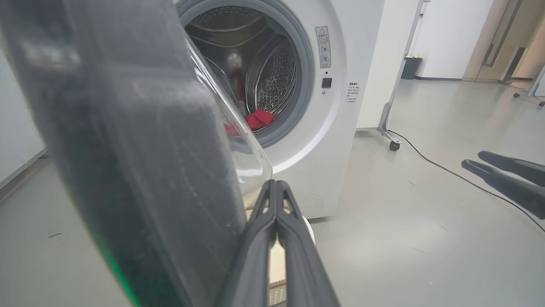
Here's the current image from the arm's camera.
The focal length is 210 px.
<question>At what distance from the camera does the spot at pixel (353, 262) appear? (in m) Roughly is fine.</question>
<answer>It's about 0.64 m away.</answer>
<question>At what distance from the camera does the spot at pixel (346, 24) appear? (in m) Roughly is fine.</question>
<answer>It's about 0.37 m away.</answer>
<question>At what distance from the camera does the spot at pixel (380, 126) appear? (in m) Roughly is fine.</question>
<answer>It's about 1.19 m away.</answer>
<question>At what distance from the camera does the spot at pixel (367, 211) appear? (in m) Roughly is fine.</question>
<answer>It's about 0.85 m away.</answer>
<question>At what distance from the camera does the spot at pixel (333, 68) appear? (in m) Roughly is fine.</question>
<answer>It's about 0.41 m away.</answer>
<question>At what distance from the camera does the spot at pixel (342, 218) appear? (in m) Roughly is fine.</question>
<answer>It's about 0.79 m away.</answer>
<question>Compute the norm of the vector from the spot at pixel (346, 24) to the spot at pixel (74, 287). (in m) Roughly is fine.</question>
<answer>Roughly 0.77 m.</answer>
